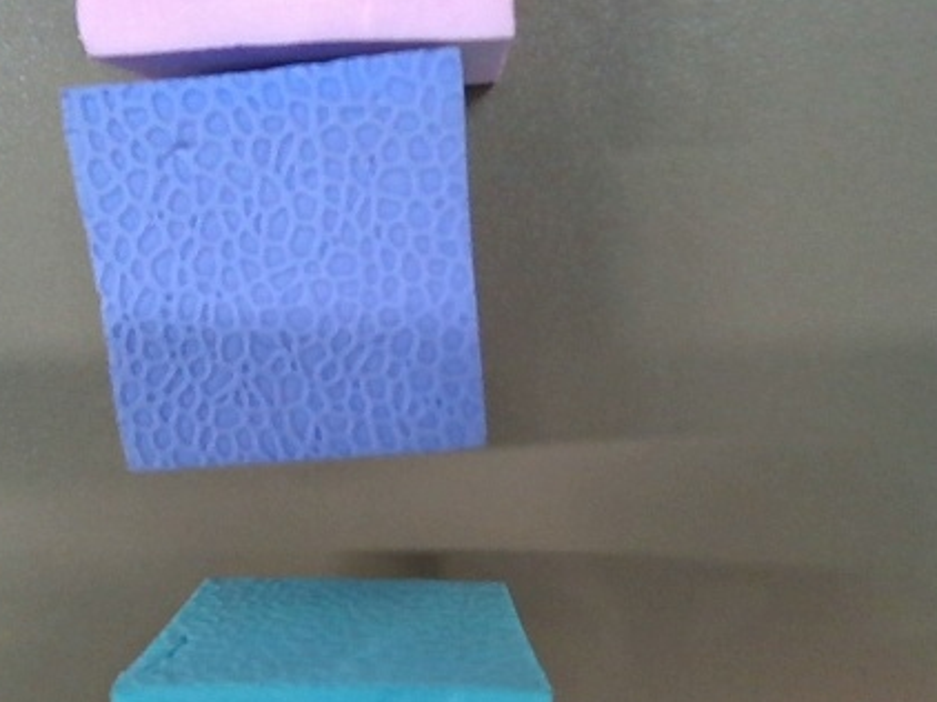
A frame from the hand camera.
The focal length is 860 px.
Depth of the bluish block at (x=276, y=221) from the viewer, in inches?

The bluish block at (x=276, y=221) sits about 4.9in away.

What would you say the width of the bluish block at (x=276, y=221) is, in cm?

My estimate is 5.6cm.

